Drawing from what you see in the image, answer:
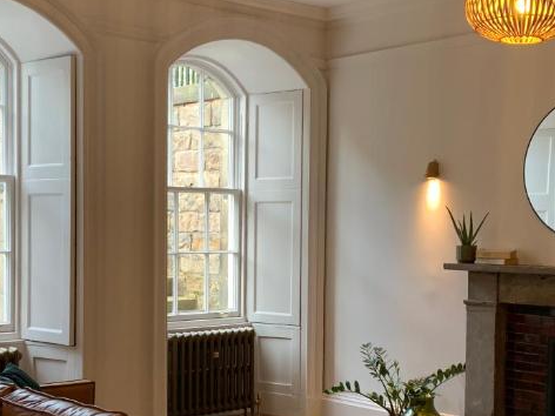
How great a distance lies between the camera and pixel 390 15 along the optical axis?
6.44m

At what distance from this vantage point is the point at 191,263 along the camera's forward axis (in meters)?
6.95

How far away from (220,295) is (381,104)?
185cm

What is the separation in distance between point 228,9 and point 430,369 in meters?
2.67

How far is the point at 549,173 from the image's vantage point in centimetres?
553

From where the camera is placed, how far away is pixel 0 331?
5.84 metres

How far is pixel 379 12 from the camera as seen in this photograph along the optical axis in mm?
6506

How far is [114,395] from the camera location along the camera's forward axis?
5741 millimetres

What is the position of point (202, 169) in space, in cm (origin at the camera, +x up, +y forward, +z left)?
(28, 704, 55)

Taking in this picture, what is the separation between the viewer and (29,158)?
5.86 meters

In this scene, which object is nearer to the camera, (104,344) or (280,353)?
(104,344)

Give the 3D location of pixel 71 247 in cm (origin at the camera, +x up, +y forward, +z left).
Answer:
(-23, 557, 121)

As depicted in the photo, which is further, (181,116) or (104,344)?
(181,116)

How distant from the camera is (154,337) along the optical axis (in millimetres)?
5923

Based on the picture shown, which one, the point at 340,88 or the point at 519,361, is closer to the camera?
the point at 519,361

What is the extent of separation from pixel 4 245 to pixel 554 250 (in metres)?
3.30

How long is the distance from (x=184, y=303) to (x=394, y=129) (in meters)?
1.94

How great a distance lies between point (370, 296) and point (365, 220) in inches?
20.5

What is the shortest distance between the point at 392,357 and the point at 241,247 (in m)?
1.49

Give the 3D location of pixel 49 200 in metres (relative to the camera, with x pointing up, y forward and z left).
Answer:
(0.05, 5.72, 1.36)

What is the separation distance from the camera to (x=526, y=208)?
18.5 ft
